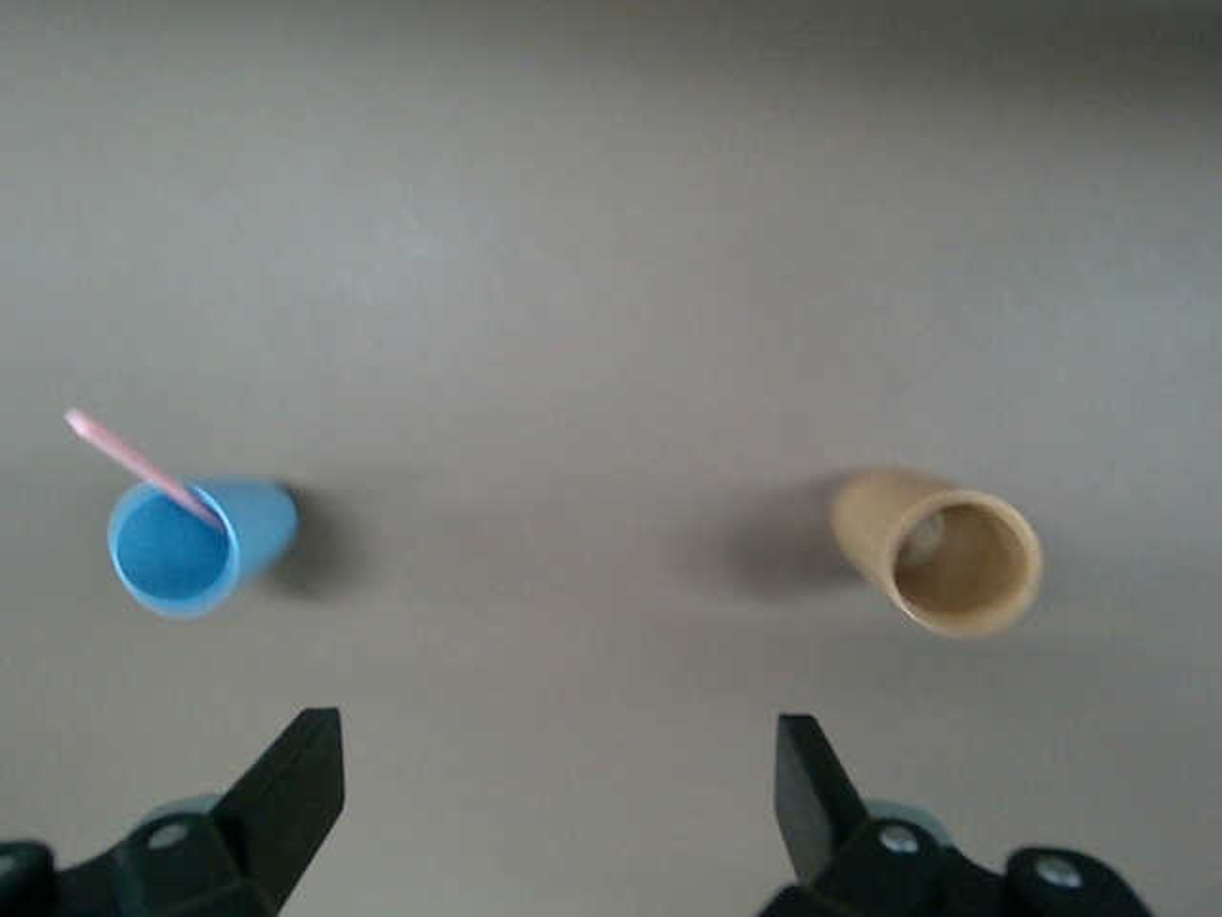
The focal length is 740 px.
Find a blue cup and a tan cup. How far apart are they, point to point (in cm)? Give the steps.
Blue cup: pixel (180, 568), depth ≈ 48.9 cm
Tan cup: pixel (951, 553), depth ≈ 48.8 cm
Gap in the image plane ≈ 51.3 cm
Depth gap = 48.9 - 48.8 = 0.1 cm
Total distance = √(gap in the image plane² + depth gap²) = √(51.3² + 0.1²) = 51.3 cm
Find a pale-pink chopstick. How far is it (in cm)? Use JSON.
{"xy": [90, 430], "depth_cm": 40.0}
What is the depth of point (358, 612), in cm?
55.1
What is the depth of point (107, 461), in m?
0.55
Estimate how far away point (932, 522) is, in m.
0.51
